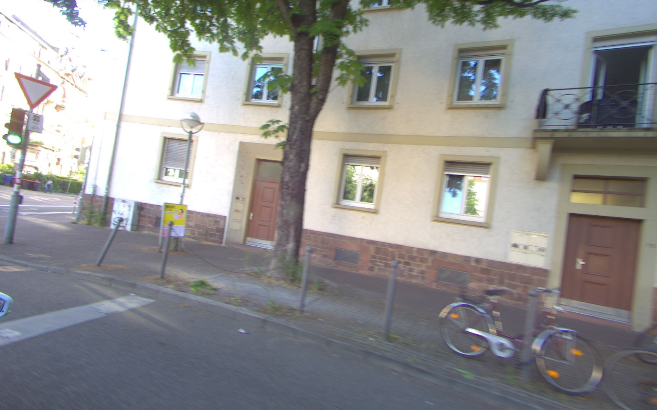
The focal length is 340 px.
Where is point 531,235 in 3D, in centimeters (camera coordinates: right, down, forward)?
(490, 51, 823)

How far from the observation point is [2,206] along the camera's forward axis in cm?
1634

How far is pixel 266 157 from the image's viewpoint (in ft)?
39.1

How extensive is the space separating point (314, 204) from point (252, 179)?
9.20 ft

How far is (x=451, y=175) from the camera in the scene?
30.7 feet

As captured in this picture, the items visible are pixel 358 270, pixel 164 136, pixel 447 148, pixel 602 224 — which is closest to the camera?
pixel 602 224

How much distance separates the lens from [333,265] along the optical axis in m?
10.2

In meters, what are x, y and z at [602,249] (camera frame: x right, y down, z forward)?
(6.23, 0.78, 7.71)

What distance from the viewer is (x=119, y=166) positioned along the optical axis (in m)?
12.5

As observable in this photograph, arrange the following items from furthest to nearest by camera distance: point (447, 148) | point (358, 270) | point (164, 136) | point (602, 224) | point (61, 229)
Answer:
point (164, 136) → point (61, 229) → point (358, 270) → point (447, 148) → point (602, 224)

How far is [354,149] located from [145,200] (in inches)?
309

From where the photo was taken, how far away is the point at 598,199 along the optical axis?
7.85 metres

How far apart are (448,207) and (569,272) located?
3.22 m

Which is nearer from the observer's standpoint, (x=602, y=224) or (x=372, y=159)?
(x=602, y=224)

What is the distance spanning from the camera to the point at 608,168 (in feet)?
24.9

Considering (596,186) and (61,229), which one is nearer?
(596,186)

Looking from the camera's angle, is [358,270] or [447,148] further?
[358,270]

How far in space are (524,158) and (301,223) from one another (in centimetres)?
584

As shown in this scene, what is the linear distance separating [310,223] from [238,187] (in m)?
3.01

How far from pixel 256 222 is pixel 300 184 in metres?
5.57

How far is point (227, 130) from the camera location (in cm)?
1181

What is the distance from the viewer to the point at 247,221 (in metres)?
12.1

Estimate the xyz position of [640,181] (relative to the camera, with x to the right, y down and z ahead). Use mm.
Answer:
(6884, -705, 7481)
